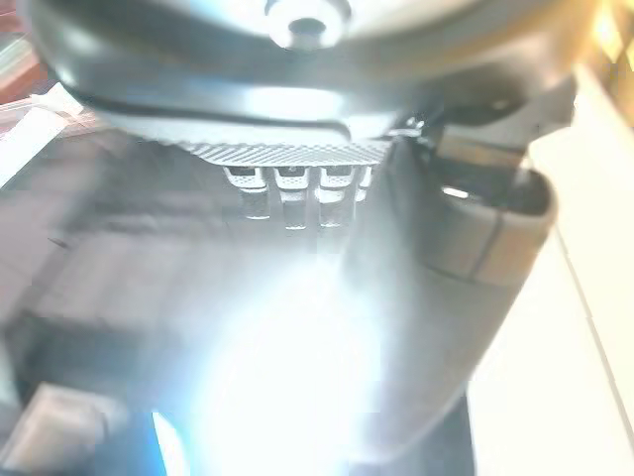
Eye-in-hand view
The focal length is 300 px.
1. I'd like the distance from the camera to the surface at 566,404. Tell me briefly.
I'd say 20.3 cm.
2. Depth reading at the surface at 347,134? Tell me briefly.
About 5.1 cm from the camera.
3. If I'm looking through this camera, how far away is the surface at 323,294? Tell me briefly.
Looks like 6.9 cm.
